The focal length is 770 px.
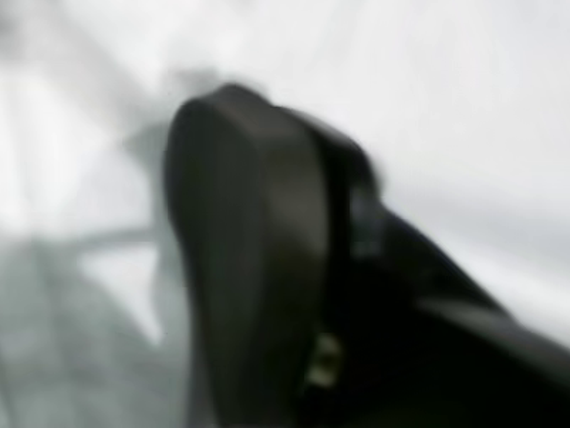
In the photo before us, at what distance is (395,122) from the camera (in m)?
0.118

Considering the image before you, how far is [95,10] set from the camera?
0.371 feet

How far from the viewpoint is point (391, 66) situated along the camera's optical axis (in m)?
0.118

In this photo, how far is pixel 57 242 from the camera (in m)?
0.113

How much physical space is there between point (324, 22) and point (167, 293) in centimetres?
4.6

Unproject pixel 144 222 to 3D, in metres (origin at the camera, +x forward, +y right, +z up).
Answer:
(0.115, -0.021, -0.001)

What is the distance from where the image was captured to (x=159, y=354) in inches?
4.54

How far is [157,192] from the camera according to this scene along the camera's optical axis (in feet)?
0.378

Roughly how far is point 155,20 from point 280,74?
0.79 inches

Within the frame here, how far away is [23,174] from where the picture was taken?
11.3 centimetres

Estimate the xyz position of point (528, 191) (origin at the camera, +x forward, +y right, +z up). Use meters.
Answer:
(0.122, 0.033, 0.003)

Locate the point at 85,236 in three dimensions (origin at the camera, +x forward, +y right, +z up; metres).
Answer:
(0.114, -0.030, -0.003)

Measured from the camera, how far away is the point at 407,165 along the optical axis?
0.388ft

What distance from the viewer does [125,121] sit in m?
0.114

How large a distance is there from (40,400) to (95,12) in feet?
0.197
